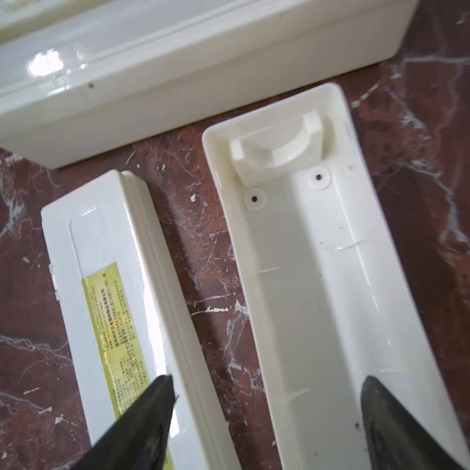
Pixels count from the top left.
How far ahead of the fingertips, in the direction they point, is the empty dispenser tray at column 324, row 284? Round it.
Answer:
10 cm
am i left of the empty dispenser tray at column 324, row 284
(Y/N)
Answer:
Y
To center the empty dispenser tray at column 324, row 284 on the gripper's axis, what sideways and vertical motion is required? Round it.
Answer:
right: 5 cm, then down: 3 cm
